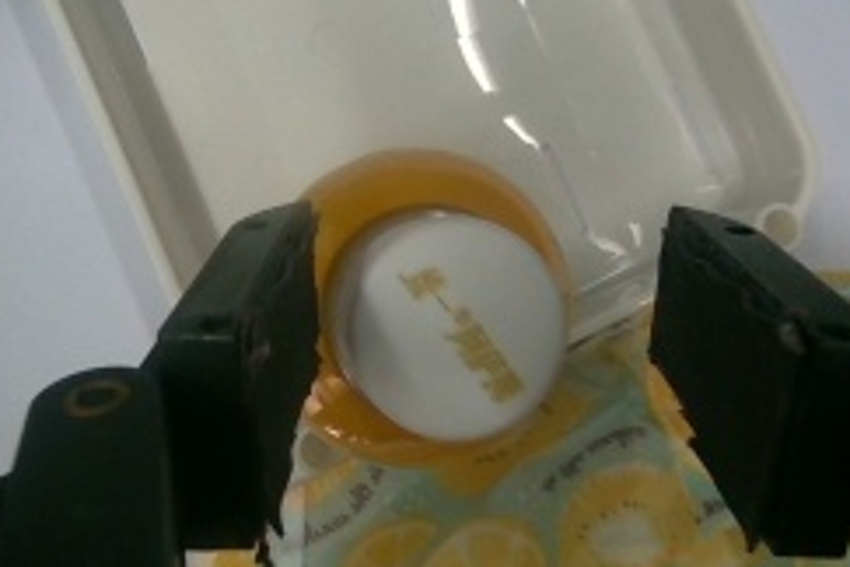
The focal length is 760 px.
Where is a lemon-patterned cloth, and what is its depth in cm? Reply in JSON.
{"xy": [554, 540], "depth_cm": 19.4}
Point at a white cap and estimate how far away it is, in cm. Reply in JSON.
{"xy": [445, 323], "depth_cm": 13.5}
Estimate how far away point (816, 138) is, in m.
0.287
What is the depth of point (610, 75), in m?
0.276
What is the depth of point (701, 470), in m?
0.204
